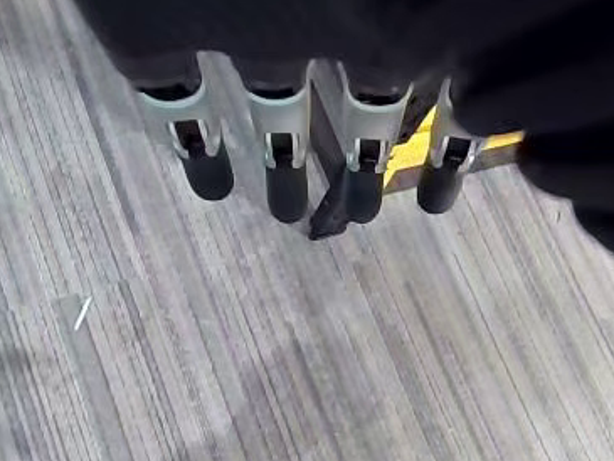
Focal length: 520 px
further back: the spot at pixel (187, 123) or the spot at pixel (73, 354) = The spot at pixel (73, 354)
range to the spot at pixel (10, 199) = 624 mm
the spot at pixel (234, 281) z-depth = 644 mm
